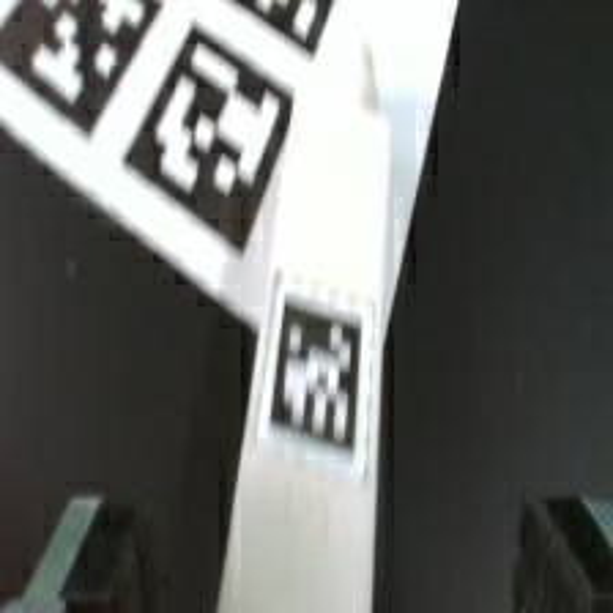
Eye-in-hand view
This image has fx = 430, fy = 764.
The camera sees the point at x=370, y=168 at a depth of 12.3 centimetres.
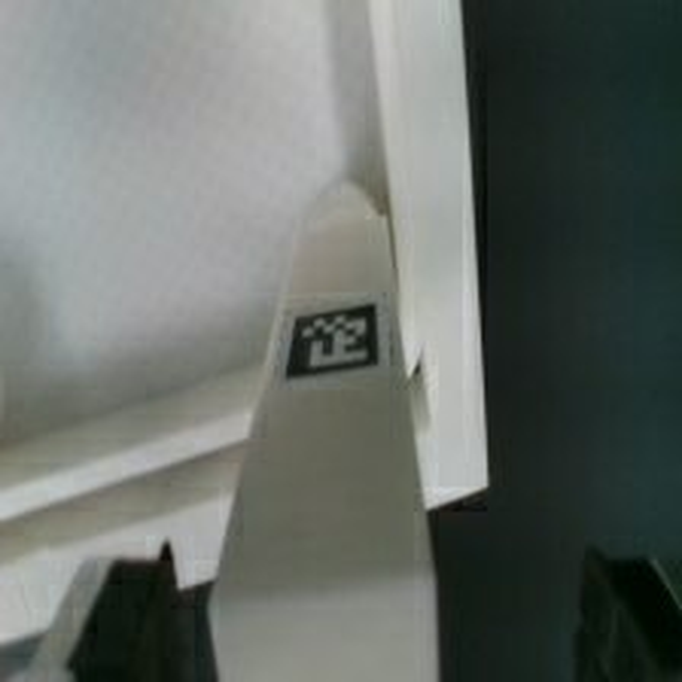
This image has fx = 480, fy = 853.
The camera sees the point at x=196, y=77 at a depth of 18.2 centimetres.
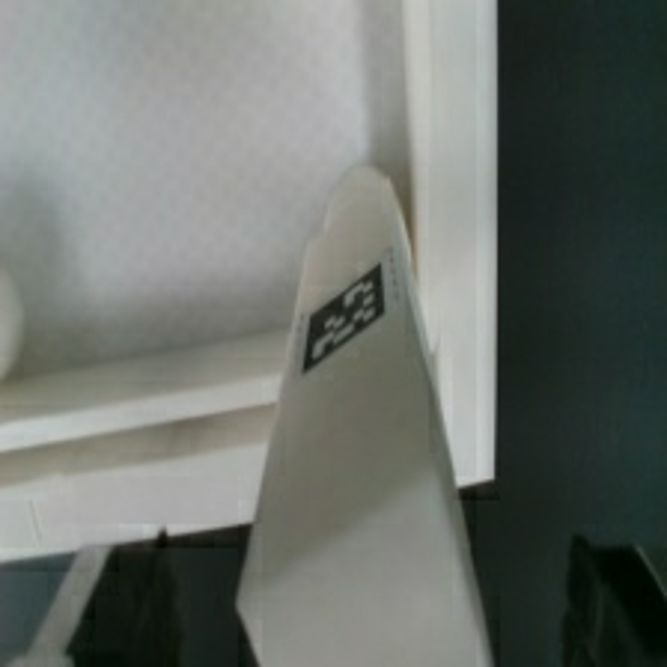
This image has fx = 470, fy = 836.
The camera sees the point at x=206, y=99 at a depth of 18.5 centimetres.
